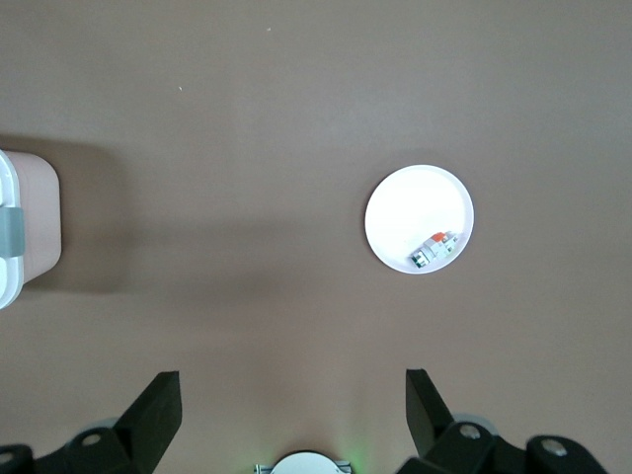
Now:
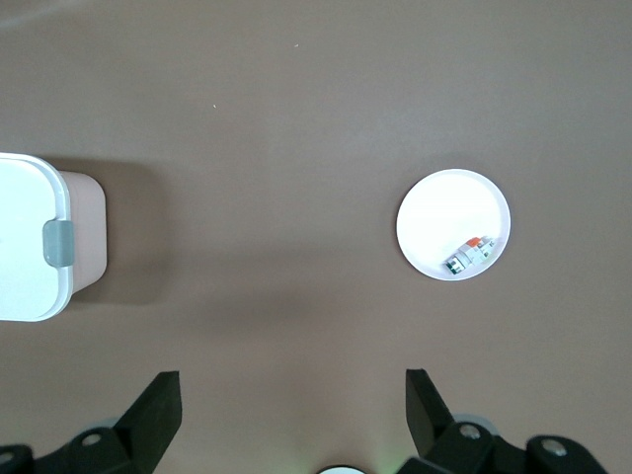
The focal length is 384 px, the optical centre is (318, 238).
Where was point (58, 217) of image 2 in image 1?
[6, 204]
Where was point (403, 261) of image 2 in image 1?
[370, 253]
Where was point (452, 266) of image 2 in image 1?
[417, 259]
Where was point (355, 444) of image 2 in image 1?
[318, 430]
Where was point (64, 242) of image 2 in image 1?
[13, 231]
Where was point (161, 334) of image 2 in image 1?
[121, 324]
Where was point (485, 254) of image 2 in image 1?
[448, 249]
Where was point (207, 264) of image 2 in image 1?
[171, 253]
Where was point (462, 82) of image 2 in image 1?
[434, 78]
